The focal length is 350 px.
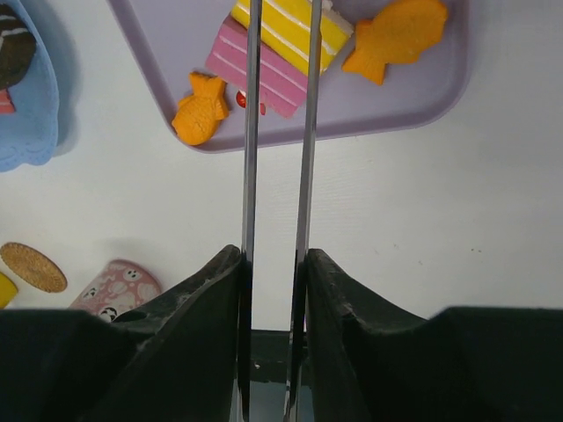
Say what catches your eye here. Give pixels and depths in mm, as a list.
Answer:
- yellow striped toy cake slice (280, 36): 198 mm
- flat lilac rectangular tray (396, 98): 229 mm
- pink striped slice (268, 79): 216 mm

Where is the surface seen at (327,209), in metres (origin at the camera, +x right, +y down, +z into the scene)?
(0.043, 0.001, 0.307)

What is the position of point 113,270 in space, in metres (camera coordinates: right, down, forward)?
(-0.208, 0.078, 0.433)

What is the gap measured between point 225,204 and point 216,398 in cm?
25.6

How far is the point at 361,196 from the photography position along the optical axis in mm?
288

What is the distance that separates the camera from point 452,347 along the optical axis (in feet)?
0.110

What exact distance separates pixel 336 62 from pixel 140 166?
0.213 metres

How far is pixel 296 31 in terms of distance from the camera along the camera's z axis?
194mm

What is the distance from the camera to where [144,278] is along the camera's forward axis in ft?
1.440

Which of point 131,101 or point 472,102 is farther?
point 131,101

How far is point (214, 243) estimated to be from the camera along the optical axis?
14.89 inches

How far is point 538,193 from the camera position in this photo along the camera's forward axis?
24.6 centimetres

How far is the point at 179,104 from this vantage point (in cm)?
26.8

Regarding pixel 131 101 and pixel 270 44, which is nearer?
pixel 270 44

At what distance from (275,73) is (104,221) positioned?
30.1cm

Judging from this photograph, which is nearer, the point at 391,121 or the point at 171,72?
the point at 391,121

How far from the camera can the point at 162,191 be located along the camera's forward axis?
13.77 inches

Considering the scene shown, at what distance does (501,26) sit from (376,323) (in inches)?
8.16
